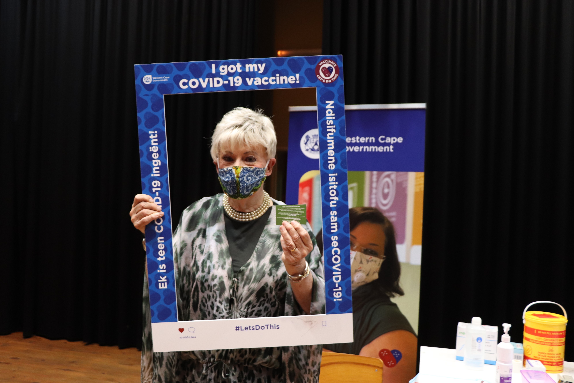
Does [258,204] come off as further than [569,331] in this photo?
No

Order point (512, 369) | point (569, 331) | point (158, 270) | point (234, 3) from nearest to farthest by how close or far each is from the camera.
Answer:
point (158, 270) → point (512, 369) → point (569, 331) → point (234, 3)

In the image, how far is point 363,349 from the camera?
104 inches

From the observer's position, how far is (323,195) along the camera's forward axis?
1174 millimetres

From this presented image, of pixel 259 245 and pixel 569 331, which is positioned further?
pixel 569 331

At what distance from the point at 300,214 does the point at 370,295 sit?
5.36ft

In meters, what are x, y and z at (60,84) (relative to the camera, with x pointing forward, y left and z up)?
(4.03, 2.15, 1.01)

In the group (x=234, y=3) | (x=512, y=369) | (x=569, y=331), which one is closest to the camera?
(x=512, y=369)

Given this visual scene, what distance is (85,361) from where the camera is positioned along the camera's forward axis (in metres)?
3.51

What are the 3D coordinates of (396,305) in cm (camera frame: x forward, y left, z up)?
(265, -68, -71)

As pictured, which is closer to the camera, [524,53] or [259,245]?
[259,245]

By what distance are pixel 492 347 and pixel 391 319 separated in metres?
0.83

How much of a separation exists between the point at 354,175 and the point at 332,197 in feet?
5.06

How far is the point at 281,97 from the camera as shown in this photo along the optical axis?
149cm

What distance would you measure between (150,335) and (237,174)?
549mm

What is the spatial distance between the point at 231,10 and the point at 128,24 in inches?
40.1

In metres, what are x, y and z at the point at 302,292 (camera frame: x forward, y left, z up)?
(1.17, -0.04, -0.28)

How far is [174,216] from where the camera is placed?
11.7 ft

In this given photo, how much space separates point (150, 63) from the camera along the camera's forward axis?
3.81 metres

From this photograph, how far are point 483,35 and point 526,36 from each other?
30 cm

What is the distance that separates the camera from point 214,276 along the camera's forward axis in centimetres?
117

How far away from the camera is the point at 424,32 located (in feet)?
10.6

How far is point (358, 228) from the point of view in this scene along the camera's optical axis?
2664 millimetres
